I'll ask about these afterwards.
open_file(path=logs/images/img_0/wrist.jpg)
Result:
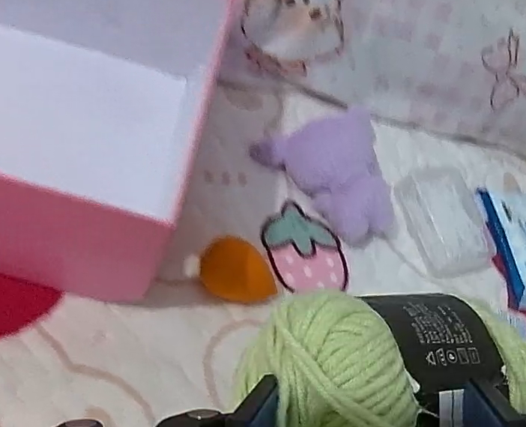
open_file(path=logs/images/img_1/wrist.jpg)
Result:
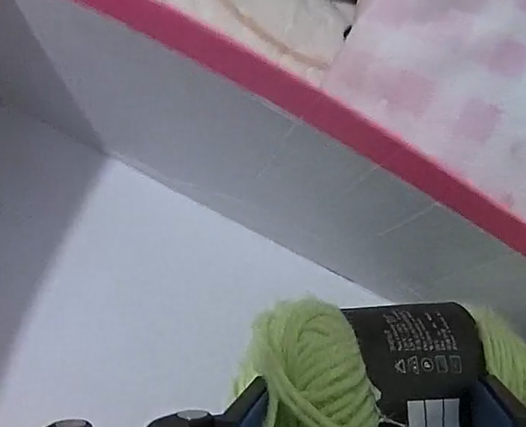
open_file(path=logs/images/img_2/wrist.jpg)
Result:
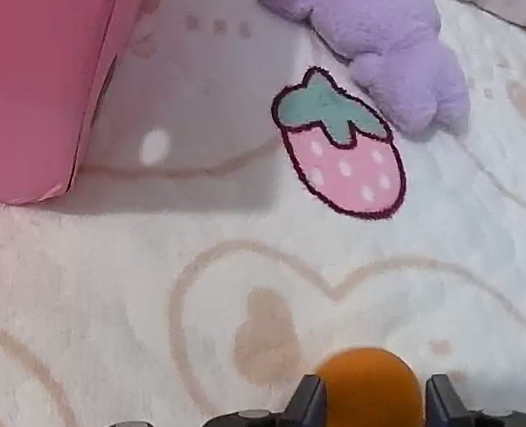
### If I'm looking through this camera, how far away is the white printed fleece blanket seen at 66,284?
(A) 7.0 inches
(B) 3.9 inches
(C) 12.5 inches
(A) 7.0 inches

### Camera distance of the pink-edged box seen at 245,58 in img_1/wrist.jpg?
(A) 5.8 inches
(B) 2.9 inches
(A) 5.8 inches

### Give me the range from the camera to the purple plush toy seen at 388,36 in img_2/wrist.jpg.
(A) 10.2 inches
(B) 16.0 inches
(A) 10.2 inches

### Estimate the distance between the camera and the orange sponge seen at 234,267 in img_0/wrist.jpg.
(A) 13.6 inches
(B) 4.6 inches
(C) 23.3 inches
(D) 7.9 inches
(A) 13.6 inches

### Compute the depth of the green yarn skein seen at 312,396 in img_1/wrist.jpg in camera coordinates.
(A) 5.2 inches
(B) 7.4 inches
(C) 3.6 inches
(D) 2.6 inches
(A) 5.2 inches

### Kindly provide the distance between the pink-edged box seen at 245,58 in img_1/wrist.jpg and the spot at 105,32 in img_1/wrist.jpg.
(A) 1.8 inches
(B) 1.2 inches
(A) 1.8 inches

